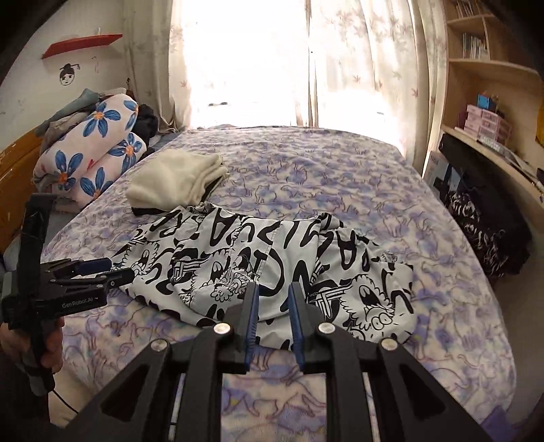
Measured from the camera, point <195, 273> is 38.5 centimetres away.
Depth-wise, point <205, 174> exceeds point <308, 356> by 53.4 centimetres.
The camera sees point <206, 131> at a depth of 125.0 centimetres.
Going straight from point <195, 273> to point <308, 356> covers 36.0 centimetres.
The 3D distance between point <157, 255> and point <216, 113> comes to 133.5 centimetres.
Judging by eye, point <157, 255> is 42.0 centimetres from the camera.
